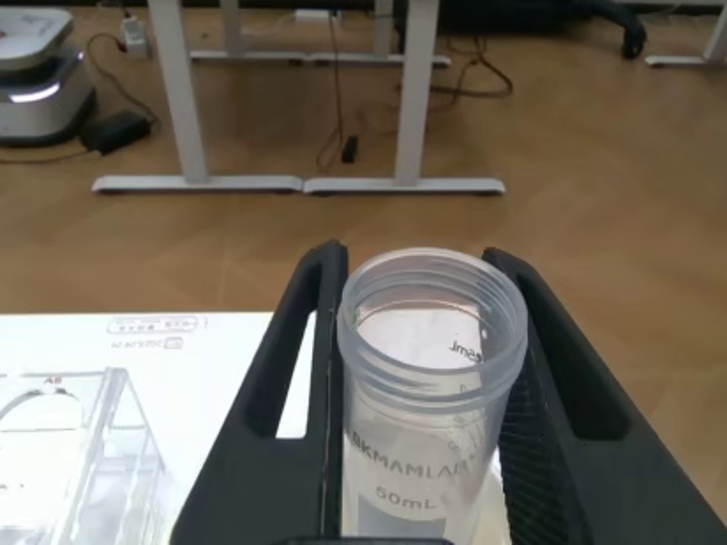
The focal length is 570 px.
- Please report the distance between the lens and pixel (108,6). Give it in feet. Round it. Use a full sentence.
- The distance from the camera to pixel (108,6) comes out to 9 ft.
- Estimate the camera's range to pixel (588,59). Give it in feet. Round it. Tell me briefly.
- The scene depth at pixel (588,59) is 8 ft.
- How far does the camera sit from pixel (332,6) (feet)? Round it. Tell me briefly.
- The scene depth at pixel (332,6) is 10 ft.
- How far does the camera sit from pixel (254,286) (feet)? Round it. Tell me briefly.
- Pixel (254,286) sits 5 ft from the camera.
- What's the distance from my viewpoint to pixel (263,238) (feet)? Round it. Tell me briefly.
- Pixel (263,238) is at a depth of 5 ft.
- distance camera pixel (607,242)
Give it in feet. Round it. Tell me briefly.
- The distance from the camera to pixel (607,242) is 5 ft.
